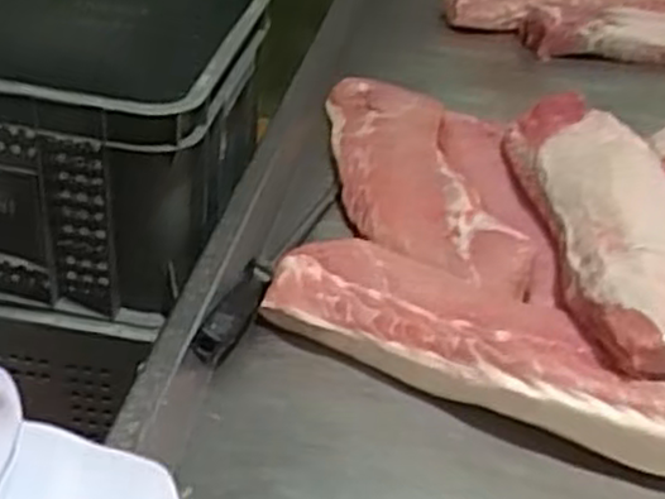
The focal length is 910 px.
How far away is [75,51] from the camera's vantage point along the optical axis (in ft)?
3.768

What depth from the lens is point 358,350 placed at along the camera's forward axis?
31.16 inches

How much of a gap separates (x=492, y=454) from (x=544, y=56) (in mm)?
906

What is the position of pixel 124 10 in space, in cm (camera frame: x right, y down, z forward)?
(-25.9, -29.8, 112.5)

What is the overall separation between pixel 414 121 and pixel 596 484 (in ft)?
1.745

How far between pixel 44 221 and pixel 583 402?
53.4 centimetres

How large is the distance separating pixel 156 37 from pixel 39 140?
0.350m

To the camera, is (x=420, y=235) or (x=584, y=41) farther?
(x=584, y=41)

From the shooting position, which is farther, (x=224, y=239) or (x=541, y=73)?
(x=541, y=73)

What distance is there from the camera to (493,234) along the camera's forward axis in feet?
2.928

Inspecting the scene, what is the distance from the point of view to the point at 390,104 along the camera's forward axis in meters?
1.160

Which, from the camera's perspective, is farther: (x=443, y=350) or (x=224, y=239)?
(x=224, y=239)

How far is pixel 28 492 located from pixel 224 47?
694 mm

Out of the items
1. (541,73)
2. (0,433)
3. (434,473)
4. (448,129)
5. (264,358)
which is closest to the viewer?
(0,433)

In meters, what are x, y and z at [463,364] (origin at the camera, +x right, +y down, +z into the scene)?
(0.106, 0.093, 0.748)

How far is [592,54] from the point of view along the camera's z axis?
4.898 ft

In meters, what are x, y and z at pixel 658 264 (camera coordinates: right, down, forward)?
(0.269, 0.012, 0.766)

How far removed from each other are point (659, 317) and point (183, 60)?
0.685m

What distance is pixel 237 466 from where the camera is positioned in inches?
27.39

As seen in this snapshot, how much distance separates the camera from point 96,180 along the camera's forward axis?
2.817 ft

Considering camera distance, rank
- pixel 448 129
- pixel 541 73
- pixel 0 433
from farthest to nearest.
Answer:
pixel 541 73 → pixel 448 129 → pixel 0 433

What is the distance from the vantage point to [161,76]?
1159 millimetres

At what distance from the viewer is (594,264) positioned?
797 millimetres
